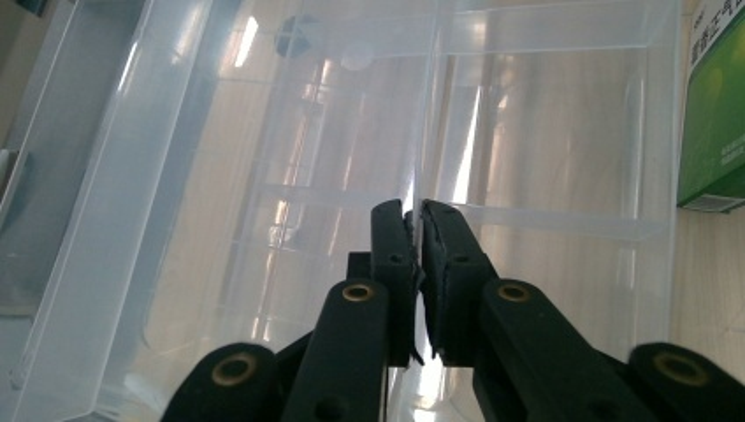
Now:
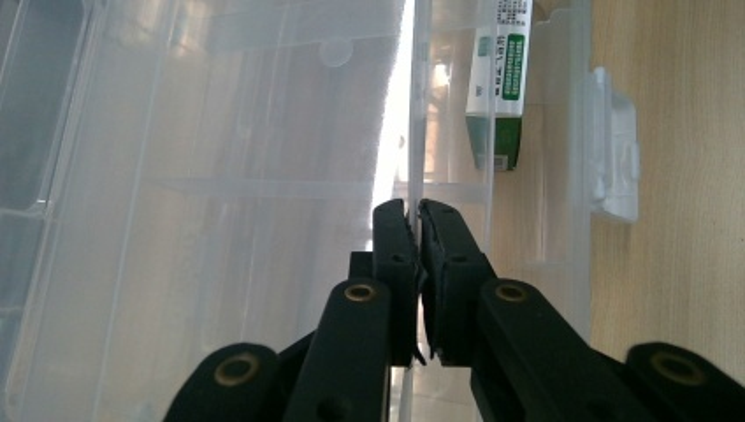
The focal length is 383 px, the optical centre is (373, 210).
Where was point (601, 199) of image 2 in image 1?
out of view
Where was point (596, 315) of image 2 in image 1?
out of view
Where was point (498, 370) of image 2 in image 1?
on the gripper
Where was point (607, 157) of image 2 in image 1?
out of view
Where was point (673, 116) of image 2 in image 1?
out of view
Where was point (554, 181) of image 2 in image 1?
out of view
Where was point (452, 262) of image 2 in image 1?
on the gripper
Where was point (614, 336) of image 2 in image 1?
out of view
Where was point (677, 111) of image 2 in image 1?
out of view
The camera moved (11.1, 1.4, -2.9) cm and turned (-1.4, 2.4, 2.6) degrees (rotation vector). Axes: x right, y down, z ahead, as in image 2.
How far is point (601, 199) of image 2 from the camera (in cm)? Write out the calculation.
In image 1: out of view, so can't triangulate
Depth ~ 16.4 cm
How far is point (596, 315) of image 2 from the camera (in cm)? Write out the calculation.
In image 1: out of view, so can't triangulate
Depth ~ 23.8 cm
